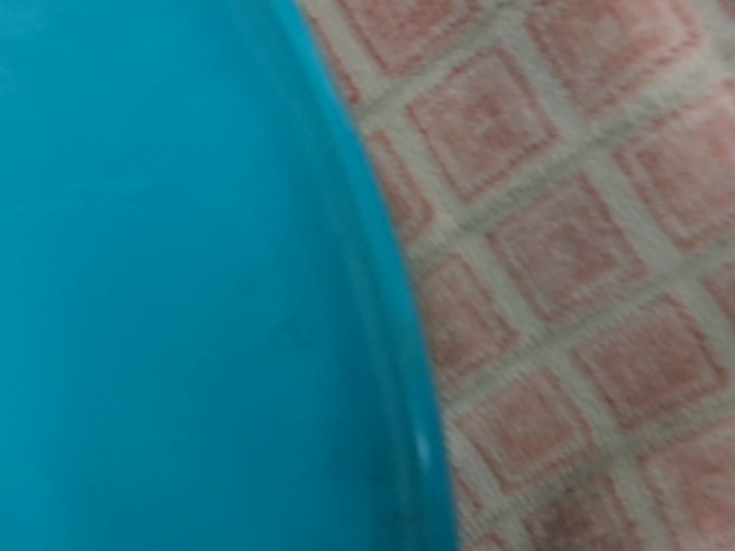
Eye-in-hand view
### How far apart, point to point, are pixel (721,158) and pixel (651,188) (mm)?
10 millimeters

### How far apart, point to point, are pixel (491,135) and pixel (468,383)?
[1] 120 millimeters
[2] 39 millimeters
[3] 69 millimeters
2

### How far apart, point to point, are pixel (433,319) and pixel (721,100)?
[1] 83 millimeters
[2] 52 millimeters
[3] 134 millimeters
2

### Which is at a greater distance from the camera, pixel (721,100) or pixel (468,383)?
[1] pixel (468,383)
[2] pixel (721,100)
1

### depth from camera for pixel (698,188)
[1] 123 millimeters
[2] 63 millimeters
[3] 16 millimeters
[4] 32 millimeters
1

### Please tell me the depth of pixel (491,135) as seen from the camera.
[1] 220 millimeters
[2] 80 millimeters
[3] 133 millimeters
3

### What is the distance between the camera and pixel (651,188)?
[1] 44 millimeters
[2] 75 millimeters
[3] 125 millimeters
3

